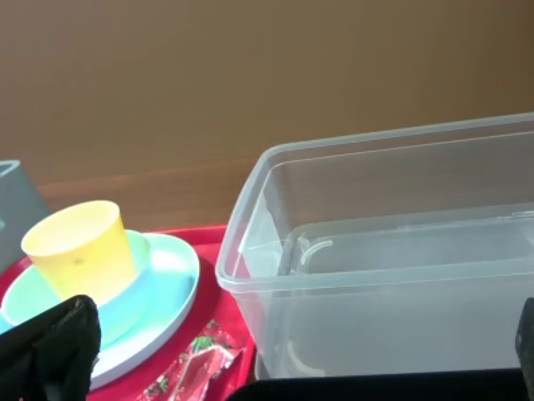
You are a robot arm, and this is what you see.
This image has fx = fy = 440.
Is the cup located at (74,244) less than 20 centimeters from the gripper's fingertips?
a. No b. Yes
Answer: a
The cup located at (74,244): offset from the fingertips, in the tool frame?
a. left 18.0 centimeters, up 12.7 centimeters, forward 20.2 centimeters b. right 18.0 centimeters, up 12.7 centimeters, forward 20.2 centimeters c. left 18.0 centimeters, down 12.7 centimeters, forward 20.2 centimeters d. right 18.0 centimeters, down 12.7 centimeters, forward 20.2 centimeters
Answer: c
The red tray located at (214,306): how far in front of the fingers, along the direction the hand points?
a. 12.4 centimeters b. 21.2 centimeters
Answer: b
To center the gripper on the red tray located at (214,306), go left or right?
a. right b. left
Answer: b
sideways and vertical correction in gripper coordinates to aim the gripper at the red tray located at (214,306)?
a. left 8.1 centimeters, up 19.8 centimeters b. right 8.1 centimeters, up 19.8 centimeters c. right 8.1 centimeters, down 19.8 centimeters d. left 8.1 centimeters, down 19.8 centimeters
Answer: d
